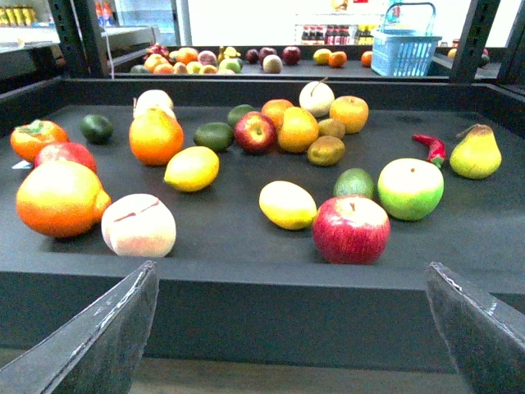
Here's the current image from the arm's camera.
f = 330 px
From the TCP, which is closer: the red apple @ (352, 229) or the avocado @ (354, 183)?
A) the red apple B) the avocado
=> A
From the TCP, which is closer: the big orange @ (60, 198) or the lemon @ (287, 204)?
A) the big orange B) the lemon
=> B
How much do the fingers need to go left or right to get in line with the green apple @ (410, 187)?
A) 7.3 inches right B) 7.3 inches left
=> A
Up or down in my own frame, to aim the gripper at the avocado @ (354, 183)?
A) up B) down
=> B
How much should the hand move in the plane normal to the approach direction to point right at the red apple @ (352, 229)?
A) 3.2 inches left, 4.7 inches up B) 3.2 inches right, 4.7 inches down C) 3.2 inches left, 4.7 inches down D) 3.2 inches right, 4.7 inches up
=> B
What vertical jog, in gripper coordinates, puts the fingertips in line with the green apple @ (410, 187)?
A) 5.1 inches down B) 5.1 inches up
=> A
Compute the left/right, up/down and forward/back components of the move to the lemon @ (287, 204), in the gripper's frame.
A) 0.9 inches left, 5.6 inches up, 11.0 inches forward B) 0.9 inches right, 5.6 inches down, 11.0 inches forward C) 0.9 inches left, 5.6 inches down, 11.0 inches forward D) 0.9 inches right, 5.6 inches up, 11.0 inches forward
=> B
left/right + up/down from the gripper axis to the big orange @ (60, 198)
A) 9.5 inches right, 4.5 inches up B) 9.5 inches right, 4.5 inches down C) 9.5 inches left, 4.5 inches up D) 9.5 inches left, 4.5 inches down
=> D
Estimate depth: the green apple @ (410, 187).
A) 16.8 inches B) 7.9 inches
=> A
